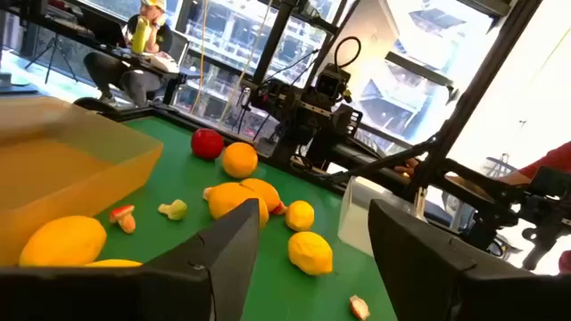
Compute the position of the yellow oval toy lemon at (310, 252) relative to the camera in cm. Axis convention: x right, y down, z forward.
(2.9, 11.9, 38.3)
